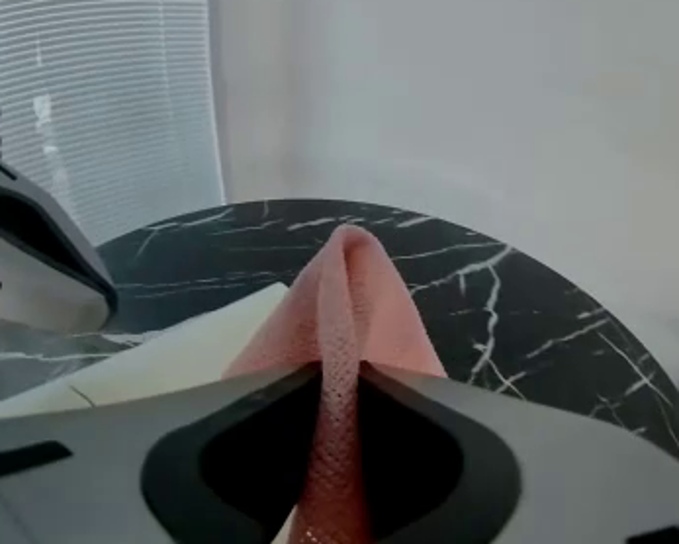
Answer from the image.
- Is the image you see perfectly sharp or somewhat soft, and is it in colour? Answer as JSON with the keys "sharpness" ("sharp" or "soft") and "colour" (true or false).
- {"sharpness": "soft", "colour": true}
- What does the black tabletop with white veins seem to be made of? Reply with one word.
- Marble
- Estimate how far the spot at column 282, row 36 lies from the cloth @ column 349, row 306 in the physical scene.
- about 120.2 centimetres
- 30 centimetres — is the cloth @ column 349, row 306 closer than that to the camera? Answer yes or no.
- yes
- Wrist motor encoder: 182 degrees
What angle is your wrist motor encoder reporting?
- 182 degrees
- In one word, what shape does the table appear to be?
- Round
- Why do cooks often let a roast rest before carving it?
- Resting lets the juices settle back through the meat, so less runs out when it is cut.
